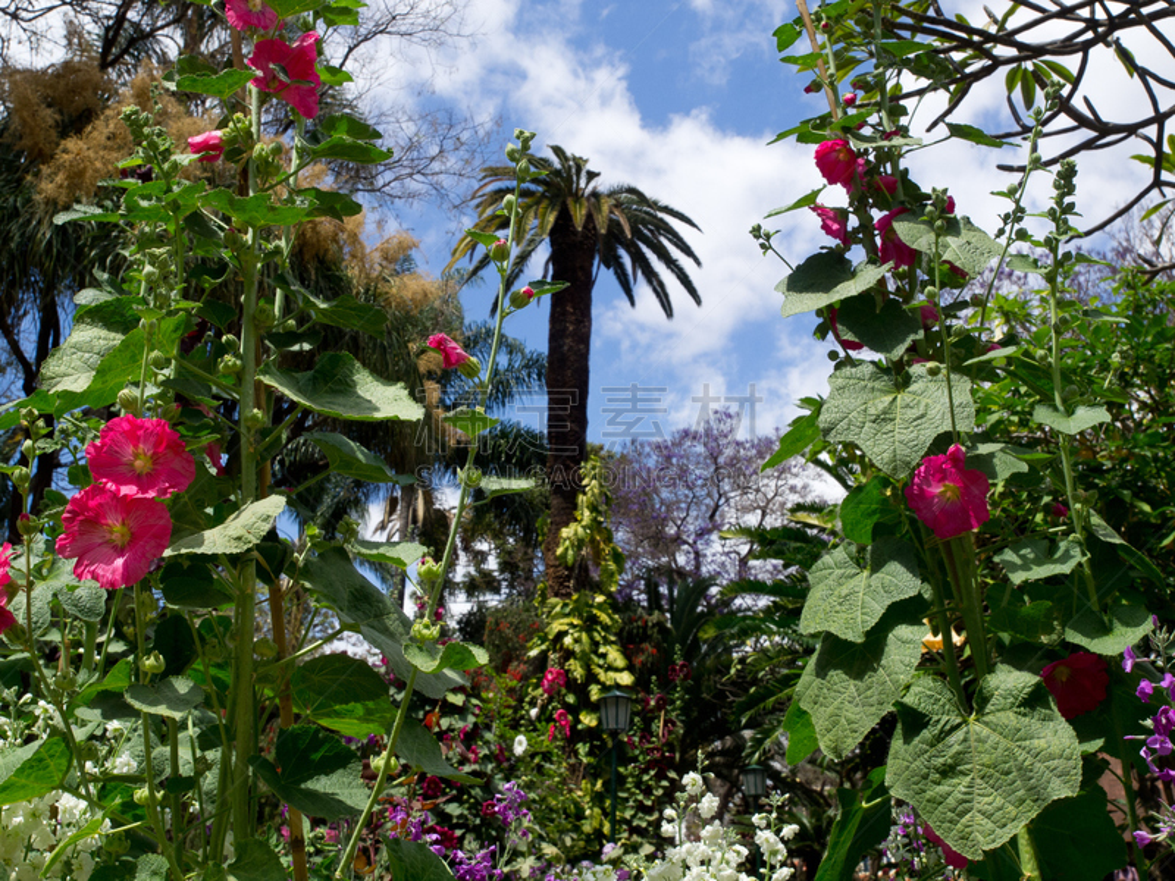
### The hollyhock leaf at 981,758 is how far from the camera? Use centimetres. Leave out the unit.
105.2

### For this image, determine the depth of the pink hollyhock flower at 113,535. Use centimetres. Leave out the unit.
96.1

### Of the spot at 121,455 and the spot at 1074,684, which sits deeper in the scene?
spot at 1074,684

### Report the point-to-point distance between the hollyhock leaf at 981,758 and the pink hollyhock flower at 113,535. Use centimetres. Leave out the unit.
82.6

